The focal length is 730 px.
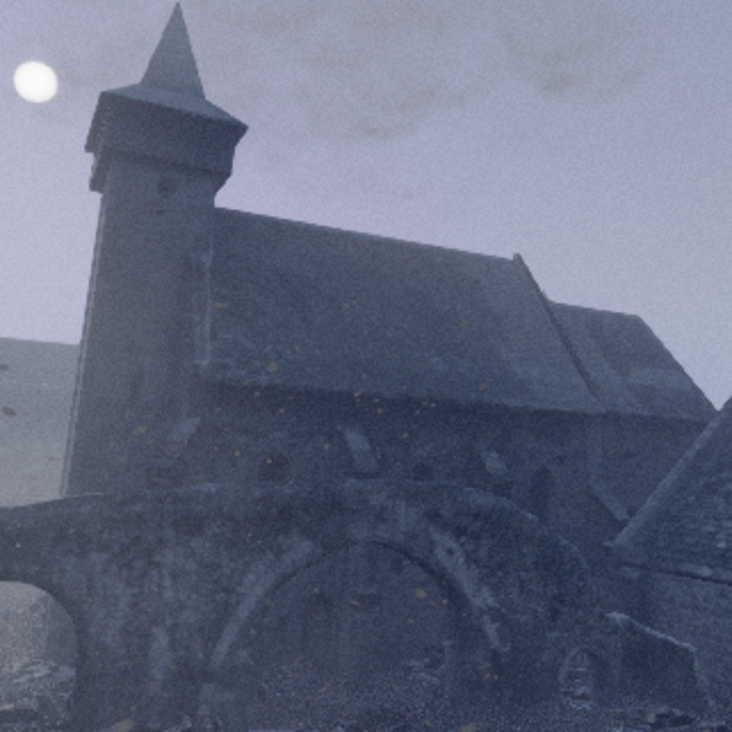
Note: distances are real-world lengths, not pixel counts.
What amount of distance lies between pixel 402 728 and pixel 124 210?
15.1 meters

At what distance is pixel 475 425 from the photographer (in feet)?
73.0

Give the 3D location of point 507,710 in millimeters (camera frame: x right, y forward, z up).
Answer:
(2981, 16091, -7083)

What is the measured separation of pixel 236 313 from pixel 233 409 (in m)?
3.06

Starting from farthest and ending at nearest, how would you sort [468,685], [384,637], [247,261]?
[247,261] → [384,637] → [468,685]

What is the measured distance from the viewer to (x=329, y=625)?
777 inches

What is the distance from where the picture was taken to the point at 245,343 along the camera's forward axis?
20.1m

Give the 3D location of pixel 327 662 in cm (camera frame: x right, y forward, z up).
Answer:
(-95, 1960, -742)

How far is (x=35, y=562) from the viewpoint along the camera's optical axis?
13627mm

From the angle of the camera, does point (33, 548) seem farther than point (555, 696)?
No

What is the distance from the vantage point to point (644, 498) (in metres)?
25.1

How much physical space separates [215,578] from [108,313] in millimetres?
9103

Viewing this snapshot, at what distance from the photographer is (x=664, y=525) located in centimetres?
2163

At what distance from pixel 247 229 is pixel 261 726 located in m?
14.6

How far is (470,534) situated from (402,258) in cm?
1207

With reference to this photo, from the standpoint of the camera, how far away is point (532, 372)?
2414 cm

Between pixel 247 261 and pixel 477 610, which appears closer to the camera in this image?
pixel 477 610

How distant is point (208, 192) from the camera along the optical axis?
22.1 metres

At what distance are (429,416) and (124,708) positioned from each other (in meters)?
10.9

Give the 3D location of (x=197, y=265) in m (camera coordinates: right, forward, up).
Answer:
(-4.92, 21.31, 3.02)

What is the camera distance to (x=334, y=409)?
20.4 meters

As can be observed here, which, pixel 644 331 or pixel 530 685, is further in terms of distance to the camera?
pixel 644 331

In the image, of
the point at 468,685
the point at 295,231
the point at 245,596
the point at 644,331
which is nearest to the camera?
the point at 245,596
